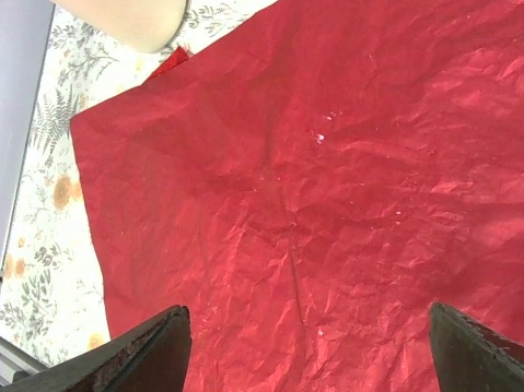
> The paper at x=398, y=154 — left of the gripper or not? True or false?
false
> The paper at x=398, y=154: how far in front of the fingers, along the direction the hand points, in cm? Answer in a sentence.
In the gripper's forward direction, the gap from the tips to the paper at x=398, y=154 measures 21.0 centimeters.
